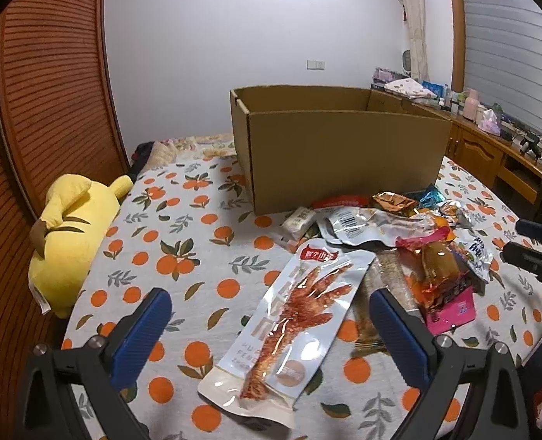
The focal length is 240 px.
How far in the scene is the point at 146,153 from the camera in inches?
40.34

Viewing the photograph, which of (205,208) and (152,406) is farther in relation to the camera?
(205,208)

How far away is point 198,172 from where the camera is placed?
389 mm

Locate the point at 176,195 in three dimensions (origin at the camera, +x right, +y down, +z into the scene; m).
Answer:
(-0.141, -0.036, 0.334)

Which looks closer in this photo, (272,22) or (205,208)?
(205,208)

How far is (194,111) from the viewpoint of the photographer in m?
1.872

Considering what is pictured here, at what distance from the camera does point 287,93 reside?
0.414m

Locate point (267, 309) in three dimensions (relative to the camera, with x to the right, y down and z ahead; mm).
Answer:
(-3, 71, 179)

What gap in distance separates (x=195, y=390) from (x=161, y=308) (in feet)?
0.289

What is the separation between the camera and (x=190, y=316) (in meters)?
0.180

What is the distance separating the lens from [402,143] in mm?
264

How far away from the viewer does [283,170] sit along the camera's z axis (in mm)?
255

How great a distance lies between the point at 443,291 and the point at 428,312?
0.024 metres

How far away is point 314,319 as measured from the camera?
0.160 m

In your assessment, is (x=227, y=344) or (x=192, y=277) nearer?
(x=227, y=344)

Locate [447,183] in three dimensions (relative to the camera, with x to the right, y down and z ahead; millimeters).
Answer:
(331, -69, 354)

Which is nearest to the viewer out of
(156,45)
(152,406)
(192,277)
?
(152,406)

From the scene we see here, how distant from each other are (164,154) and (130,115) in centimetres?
126.4

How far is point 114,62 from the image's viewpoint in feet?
4.537

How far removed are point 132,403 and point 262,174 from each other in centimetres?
24.8

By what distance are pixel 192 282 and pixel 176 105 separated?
2.056 meters

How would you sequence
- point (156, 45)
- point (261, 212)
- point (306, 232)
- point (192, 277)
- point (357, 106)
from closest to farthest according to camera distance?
point (192, 277)
point (306, 232)
point (261, 212)
point (357, 106)
point (156, 45)

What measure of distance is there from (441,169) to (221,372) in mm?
520
